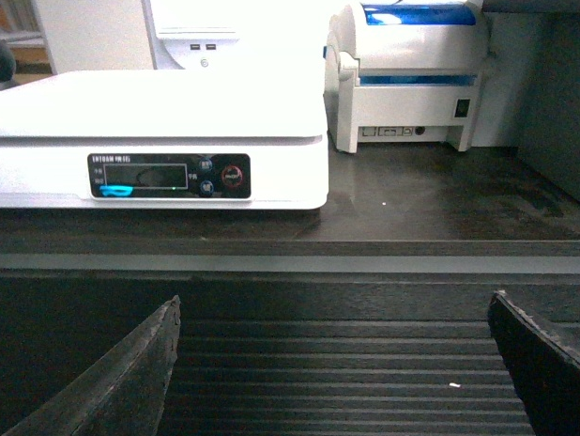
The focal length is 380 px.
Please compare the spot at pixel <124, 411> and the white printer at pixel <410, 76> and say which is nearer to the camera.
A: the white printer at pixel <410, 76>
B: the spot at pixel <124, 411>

B: the spot at pixel <124, 411>

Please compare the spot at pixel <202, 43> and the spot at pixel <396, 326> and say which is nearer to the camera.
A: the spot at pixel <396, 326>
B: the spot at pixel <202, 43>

A: the spot at pixel <396, 326>

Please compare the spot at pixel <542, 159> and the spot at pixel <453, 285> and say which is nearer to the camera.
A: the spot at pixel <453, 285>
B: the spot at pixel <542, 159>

A: the spot at pixel <453, 285>

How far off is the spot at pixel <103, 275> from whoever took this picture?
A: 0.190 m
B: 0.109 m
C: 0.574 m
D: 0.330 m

D: 0.330 m

